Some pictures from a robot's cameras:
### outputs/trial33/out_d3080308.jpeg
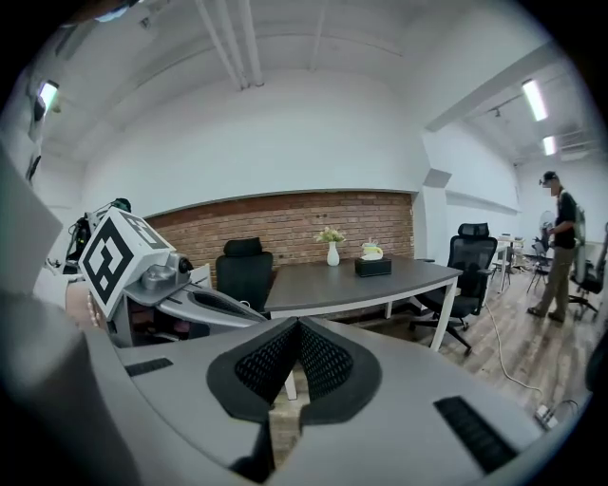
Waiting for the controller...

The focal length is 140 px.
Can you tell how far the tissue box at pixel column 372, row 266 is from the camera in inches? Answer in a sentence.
The scene depth at the tissue box at pixel column 372, row 266 is 32.2 in.

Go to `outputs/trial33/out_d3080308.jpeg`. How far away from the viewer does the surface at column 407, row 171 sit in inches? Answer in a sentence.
Looking through the camera, the surface at column 407, row 171 is about 48.0 in away.

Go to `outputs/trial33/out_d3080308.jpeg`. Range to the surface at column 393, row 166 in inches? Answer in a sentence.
The surface at column 393, row 166 sits 47.7 in from the camera.

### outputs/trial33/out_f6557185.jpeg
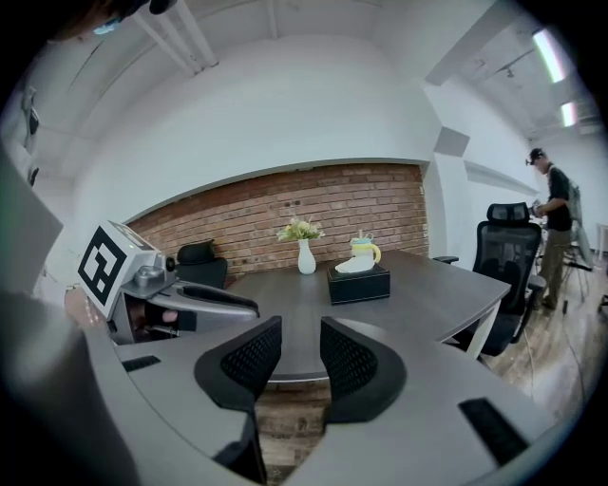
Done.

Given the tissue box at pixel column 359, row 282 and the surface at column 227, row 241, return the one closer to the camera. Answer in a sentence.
Comparing how far the tissue box at pixel column 359, row 282 and the surface at column 227, row 241 are from the camera, the nearer is the tissue box at pixel column 359, row 282.

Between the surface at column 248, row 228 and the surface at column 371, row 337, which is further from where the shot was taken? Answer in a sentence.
For the surface at column 371, row 337 versus the surface at column 248, row 228, the deeper object is the surface at column 248, row 228.

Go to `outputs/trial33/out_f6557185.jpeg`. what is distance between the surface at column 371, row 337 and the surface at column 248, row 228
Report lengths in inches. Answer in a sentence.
A straight line from the surface at column 371, row 337 to the surface at column 248, row 228 would be 41.0 in long.

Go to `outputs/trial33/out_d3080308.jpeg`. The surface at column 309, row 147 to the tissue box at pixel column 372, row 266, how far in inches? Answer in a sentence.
Measured point to point, the surface at column 309, row 147 and the tissue box at pixel column 372, row 266 are 45.2 in apart.

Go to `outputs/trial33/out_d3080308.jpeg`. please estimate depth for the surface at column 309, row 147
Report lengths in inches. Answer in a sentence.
The depth of the surface at column 309, row 147 is 45.7 in.

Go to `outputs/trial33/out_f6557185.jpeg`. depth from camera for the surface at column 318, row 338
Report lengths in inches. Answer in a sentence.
From the lens, the surface at column 318, row 338 is about 12.7 in away.

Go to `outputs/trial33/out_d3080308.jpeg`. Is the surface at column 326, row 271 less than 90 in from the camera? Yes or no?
yes

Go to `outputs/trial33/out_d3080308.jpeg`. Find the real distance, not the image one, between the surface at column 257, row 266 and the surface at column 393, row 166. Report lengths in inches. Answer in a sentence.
Measured point to point, the surface at column 257, row 266 and the surface at column 393, row 166 are 64.7 in apart.

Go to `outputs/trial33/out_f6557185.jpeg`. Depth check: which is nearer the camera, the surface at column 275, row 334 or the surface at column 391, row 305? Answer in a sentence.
Out of the surface at column 275, row 334 and the surface at column 391, row 305, closest to the camera is the surface at column 275, row 334.

